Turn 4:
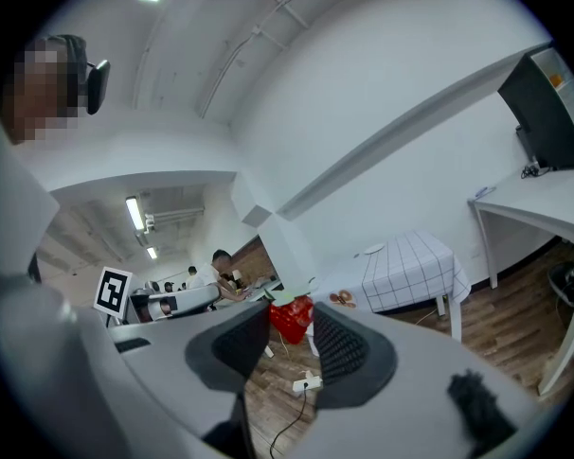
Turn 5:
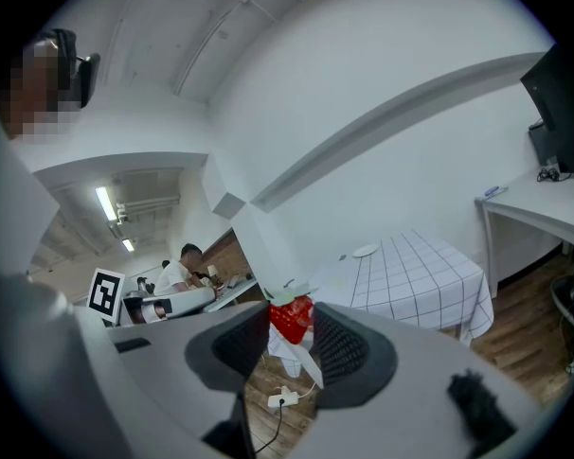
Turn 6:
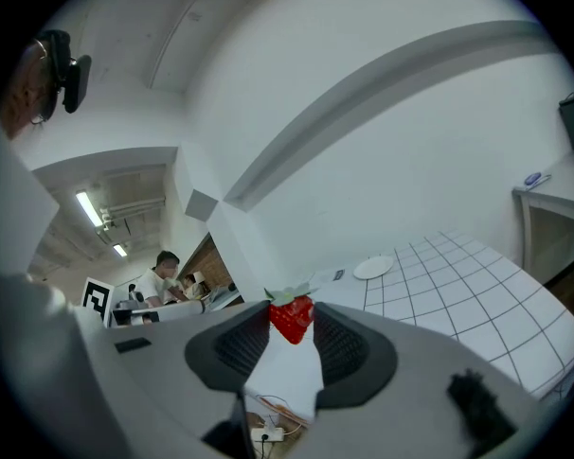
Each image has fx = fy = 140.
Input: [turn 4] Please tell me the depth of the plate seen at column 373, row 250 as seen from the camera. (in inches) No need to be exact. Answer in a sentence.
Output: The camera sees the plate seen at column 373, row 250 at a depth of 35 inches.
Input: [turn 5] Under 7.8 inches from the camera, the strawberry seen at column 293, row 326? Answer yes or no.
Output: yes
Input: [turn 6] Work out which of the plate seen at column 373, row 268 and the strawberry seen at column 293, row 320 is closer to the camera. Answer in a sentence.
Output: Between the plate seen at column 373, row 268 and the strawberry seen at column 293, row 320, the one closer to the camera is the strawberry.
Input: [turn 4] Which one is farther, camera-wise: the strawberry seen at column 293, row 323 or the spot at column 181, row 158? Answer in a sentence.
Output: Between the spot at column 181, row 158 and the strawberry seen at column 293, row 323, the one that lies farther from the camera is the spot at column 181, row 158.
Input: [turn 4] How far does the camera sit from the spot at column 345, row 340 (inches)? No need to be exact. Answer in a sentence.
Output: The picture puts the spot at column 345, row 340 at a depth of 3 inches.
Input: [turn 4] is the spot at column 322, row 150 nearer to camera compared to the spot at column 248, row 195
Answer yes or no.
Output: yes
